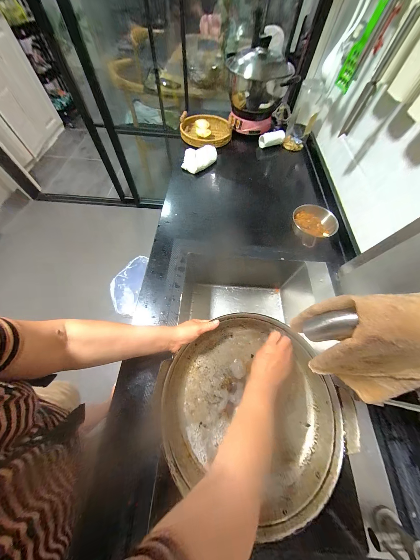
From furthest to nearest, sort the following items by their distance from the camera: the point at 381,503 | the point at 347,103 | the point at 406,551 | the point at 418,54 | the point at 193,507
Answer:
the point at 347,103, the point at 418,54, the point at 381,503, the point at 406,551, the point at 193,507

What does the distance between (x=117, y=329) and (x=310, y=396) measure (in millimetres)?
445

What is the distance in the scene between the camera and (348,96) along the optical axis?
1.881ft

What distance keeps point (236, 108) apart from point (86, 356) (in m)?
1.038

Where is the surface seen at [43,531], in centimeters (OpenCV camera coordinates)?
(-16.1, 24.3, 17.2)

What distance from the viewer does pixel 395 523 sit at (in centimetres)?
27.9

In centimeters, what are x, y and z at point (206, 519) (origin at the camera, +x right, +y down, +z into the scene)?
(-0.4, 24.5, 18.3)

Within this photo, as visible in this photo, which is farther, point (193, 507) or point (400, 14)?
point (400, 14)

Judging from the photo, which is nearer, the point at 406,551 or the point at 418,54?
the point at 406,551

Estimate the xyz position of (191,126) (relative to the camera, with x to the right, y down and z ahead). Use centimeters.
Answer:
(-8.4, -71.0, 82.3)

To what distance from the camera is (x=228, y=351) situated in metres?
0.443

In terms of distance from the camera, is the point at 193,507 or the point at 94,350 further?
the point at 94,350

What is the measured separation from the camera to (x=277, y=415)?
1.314 feet

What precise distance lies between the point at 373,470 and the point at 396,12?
873 millimetres

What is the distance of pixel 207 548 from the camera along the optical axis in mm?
165

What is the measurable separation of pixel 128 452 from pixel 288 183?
1.115m

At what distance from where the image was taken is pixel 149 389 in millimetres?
368

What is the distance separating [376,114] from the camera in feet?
1.538

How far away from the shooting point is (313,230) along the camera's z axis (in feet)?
1.773

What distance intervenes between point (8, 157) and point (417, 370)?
234.5 cm

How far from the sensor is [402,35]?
1.128 feet

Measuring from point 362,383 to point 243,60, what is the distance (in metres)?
1.030

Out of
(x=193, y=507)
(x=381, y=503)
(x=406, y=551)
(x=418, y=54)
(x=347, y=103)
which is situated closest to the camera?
(x=193, y=507)
